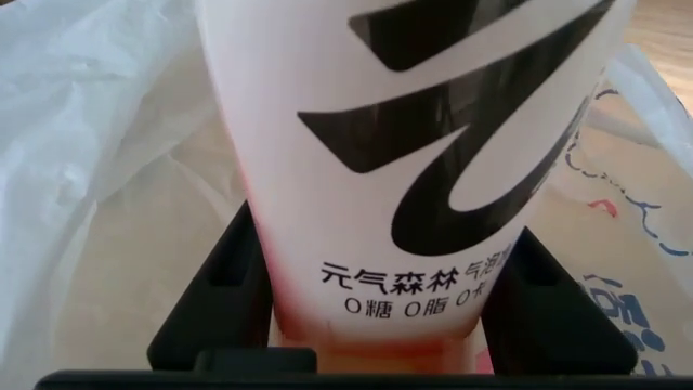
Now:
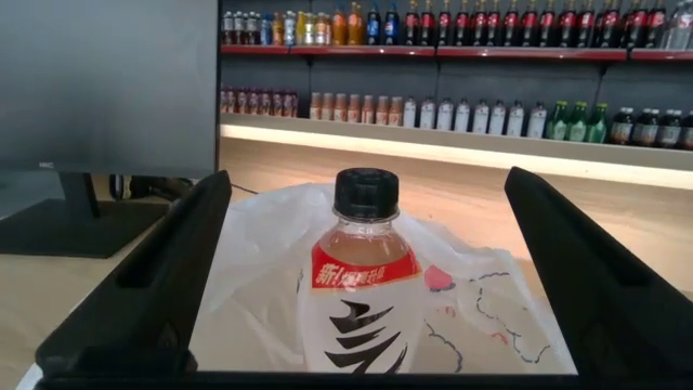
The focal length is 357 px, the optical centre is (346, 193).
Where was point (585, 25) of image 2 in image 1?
out of view
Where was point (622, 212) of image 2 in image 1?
out of view
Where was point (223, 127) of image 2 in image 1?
out of view
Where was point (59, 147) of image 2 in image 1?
out of view
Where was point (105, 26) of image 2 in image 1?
out of view
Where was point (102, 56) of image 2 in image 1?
out of view
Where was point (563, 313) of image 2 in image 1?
on the gripper
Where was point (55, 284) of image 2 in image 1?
out of view
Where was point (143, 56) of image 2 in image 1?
out of view
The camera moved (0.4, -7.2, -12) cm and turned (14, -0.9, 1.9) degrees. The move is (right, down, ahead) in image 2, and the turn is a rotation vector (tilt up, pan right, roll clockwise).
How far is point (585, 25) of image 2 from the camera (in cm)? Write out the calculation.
In image 1: out of view, so can't triangulate
Depth ≈ 144.6 cm
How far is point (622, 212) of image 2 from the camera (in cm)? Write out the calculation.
In image 1: out of view, so can't triangulate
Depth ≈ 46.2 cm
